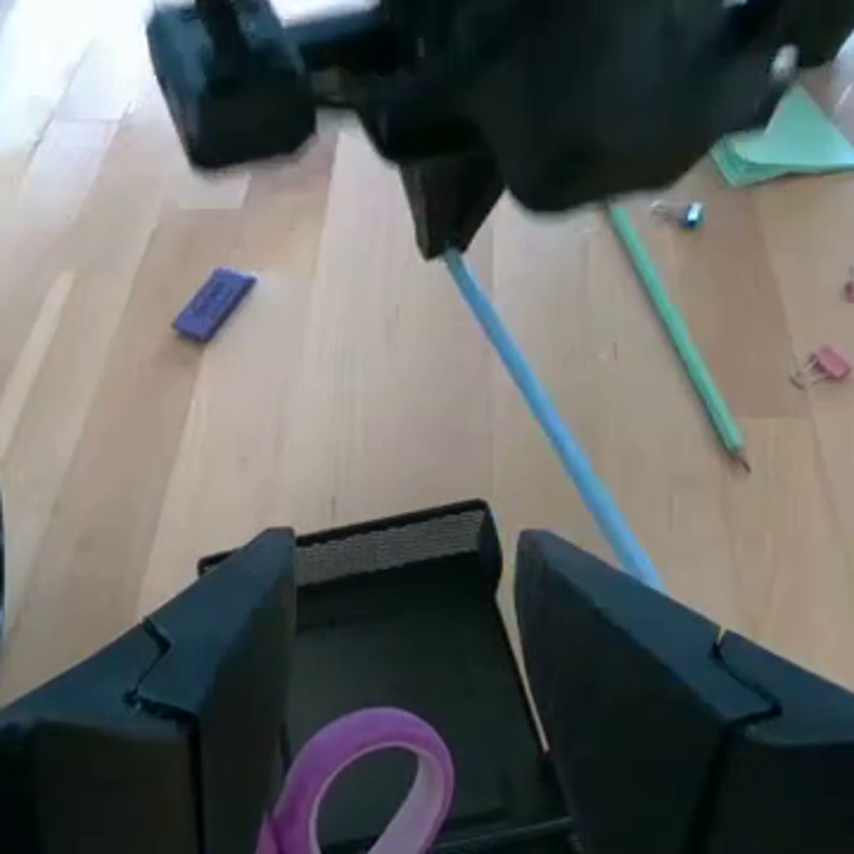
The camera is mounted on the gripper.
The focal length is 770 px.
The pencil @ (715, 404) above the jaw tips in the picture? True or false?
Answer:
true
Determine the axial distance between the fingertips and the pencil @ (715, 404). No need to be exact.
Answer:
0.23 metres
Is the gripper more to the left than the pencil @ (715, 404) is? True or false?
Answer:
true
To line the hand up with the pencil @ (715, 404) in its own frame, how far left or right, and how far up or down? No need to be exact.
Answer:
right: 0.16 metres and down: 0.05 metres
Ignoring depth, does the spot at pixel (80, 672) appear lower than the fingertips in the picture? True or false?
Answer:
true
